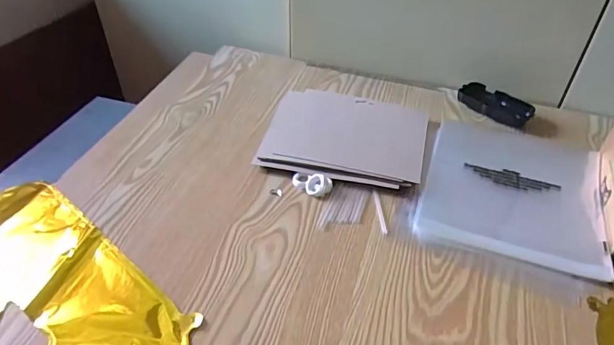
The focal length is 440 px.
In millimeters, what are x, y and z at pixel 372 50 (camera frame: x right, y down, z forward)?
(113, -213, 767)

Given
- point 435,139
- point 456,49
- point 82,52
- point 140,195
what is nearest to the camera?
point 140,195

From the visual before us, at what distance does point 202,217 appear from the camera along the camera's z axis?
20.68 inches

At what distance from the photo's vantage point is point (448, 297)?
454 millimetres

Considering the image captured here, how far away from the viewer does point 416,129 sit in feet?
2.12

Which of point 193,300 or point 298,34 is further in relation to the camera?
point 298,34

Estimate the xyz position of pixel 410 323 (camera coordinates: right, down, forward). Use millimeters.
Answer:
(100, 145, 432)

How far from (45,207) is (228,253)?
23.5cm

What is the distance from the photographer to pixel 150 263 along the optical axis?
47.9cm

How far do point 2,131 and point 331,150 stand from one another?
3.084 ft

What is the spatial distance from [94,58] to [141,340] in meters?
1.06

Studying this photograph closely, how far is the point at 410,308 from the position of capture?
0.44 meters

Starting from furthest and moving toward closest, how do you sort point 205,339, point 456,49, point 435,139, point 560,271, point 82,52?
point 82,52
point 456,49
point 435,139
point 560,271
point 205,339

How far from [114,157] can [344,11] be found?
43.8cm

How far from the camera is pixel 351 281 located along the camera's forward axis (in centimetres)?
46.5

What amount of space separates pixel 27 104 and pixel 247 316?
40.13 inches

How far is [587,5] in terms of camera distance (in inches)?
26.39

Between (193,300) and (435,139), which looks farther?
(435,139)

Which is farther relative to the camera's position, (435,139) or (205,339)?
(435,139)

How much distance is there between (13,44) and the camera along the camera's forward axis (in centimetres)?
104.8

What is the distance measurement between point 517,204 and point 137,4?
96.7 centimetres

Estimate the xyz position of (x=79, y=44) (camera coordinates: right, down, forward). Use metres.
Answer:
(-0.625, -0.352, 1.193)

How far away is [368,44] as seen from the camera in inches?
30.13
